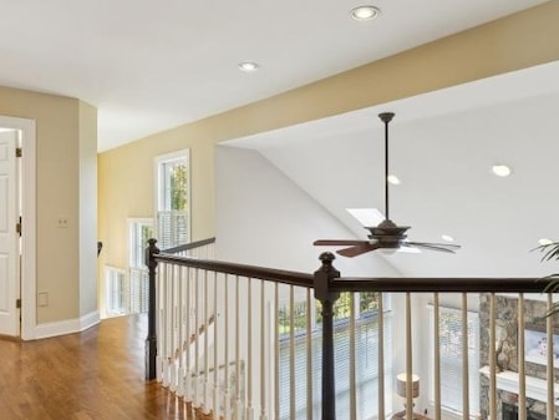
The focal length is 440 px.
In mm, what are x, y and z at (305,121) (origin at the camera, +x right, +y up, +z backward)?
(261, 854, -4253)

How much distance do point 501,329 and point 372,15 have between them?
6278 mm

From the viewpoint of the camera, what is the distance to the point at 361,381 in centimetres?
817

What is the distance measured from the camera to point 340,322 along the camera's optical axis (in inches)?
300

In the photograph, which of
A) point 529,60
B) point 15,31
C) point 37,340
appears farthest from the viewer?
point 37,340

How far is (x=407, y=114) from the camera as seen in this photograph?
150 inches

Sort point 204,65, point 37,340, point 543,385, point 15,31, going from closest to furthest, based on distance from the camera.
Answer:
1. point 15,31
2. point 204,65
3. point 37,340
4. point 543,385

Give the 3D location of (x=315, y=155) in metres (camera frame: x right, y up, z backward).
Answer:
(0.47, 0.70, -5.58)

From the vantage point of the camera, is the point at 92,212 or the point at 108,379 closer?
the point at 108,379

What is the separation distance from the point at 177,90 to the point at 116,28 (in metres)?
1.45

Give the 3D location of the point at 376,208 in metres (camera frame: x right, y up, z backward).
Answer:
(1.38, 0.02, -6.10)

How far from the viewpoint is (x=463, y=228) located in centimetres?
546

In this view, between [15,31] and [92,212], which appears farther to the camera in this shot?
[92,212]

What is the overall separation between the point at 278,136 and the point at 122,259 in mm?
4660

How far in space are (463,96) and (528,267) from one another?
3454 mm

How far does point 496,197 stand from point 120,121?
15.7 ft

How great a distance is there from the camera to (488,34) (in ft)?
9.27

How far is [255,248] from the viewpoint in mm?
5921

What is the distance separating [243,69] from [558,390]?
6.31 m

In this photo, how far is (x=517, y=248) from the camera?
532 cm

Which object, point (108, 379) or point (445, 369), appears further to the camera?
point (445, 369)

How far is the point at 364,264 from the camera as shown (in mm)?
7746

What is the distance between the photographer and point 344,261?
7344 millimetres
